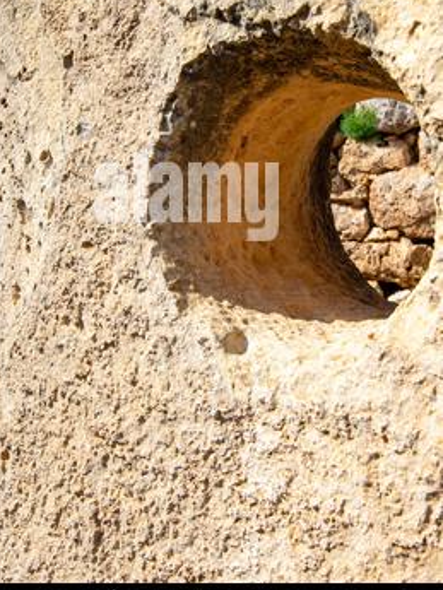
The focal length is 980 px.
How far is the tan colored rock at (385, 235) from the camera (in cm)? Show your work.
Opposite edges: (368, 233), (402, 236)
True size ≈ 19.8 cm
Size in the image = sqrt((402 - 368)^2 + (236 - 233)^2) = 34 px
Depth = focal length * true size / size in the image = 980 * 19.8 / 34 = 570.7 cm
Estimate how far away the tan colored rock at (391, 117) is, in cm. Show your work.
Opposite edges: (356, 107), (414, 111)
True size ≈ 34.0 cm
Size in the image = sqrt((414 - 356)^2 + (111 - 107)^2) = 58 px
Depth = focal length * true size / size in the image = 980 * 34.0 / 58 = 574.5 cm
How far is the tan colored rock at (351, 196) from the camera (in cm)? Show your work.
Opposite edges: (330, 202), (368, 193)
True size ≈ 23.0 cm
Size in the image = sqrt((368 - 330)^2 + (202 - 193)^2) = 39 px
Depth = focal length * true size / size in the image = 980 * 23.0 / 39 = 577.9 cm
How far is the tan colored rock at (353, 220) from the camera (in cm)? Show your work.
Opposite edges: (333, 220), (370, 220)
True size ≈ 22.0 cm
Size in the image = 370 - 333 = 37 px
Depth = focal length * true size / size in the image = 980 * 22.0 / 37 = 582.7 cm
